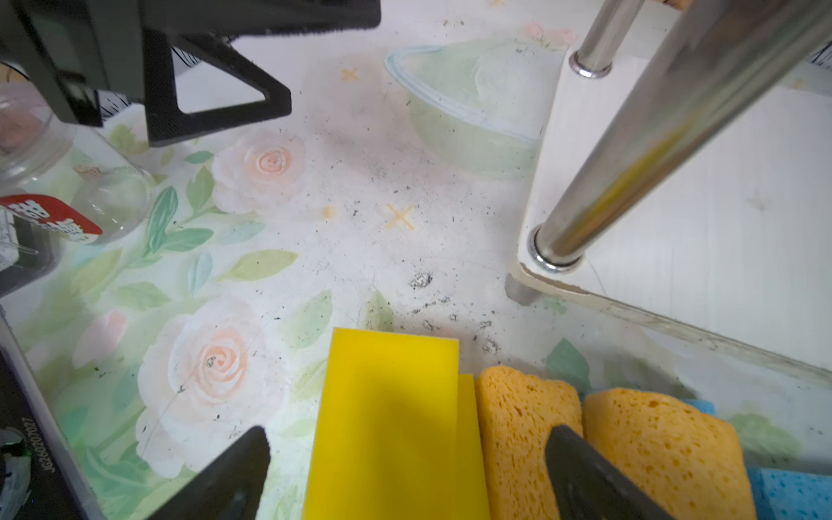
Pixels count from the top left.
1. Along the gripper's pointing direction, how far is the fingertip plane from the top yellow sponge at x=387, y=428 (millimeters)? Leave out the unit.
37
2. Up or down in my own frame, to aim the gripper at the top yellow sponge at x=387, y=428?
down
